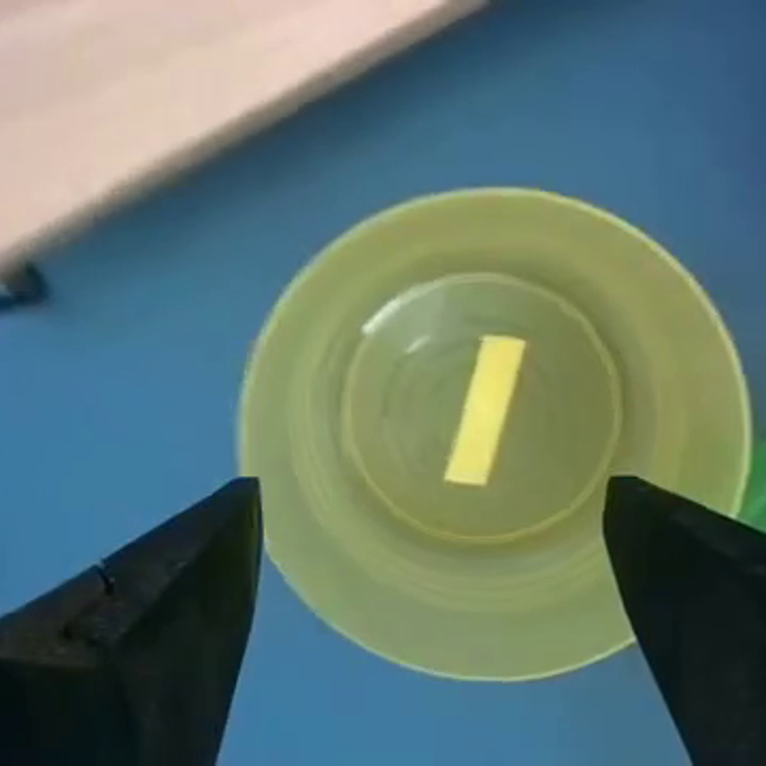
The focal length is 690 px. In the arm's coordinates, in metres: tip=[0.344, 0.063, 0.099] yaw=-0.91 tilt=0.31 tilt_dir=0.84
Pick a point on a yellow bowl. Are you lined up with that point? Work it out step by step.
Yellow bowl: pixel (494, 426)
Going straight down, the gripper lands at: (426, 440)
Offset right in the image ≈ 0.020 m
Offset up in the image ≈ 0.005 m
Image right, in the arm's axes = (cos(yaw), sin(yaw)) = (cos(-0.91), sin(-0.91)) = (0.614, -0.790)
Image up, in the arm's axes = (-sin(yaw), cos(yaw)) = (0.790, 0.614)
Move = offset right × image right + offset up × image up = 0.020 × (0.614, -0.790) + 0.005 × (0.790, 0.614) = (0.016, -0.013) m
New position = tip + move = (0.344, 0.063) + (0.016, -0.013) = (0.360, 0.050) m
Length of the move = √(0.016² + (-0.013)²) = 0.021 m
Lined up (within 0.02 m)? 0.021 ≥ 0.02, so no
